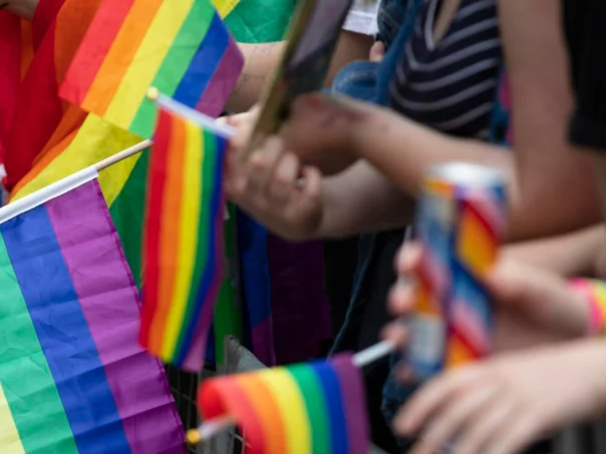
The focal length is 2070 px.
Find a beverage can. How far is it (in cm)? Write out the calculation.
Pixel: (455, 268)
Opposite edges: (439, 371), (470, 165)
Apparent size = sqrt((470 - 439)^2 + (371 - 165)^2) = 208 px
Actual size: about 14.9 cm
Distance = focal length * actual size / apparent size = 2070 * 14.9 / 208 = 148.3 cm
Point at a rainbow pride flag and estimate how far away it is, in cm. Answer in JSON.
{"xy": [13, 419], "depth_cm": 197.7}
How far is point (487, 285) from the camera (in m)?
1.50
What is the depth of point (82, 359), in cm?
199.5
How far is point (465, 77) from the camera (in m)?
1.71
